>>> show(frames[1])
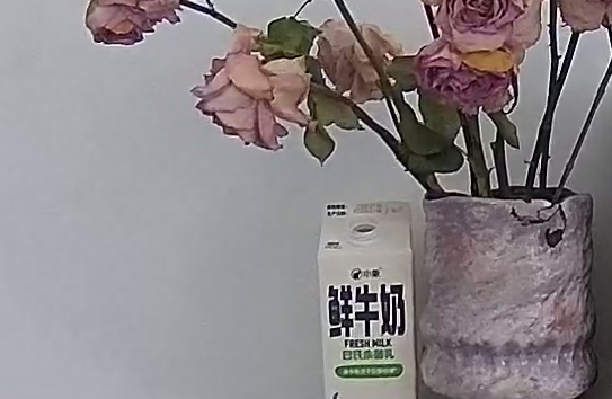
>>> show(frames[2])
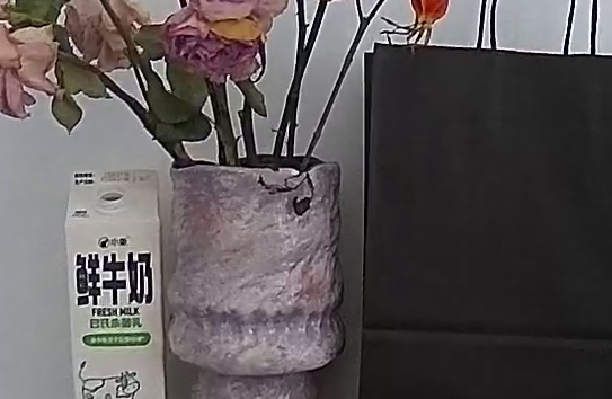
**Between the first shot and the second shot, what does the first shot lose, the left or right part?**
right

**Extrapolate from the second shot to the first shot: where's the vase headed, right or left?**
right

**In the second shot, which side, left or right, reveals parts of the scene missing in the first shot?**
right

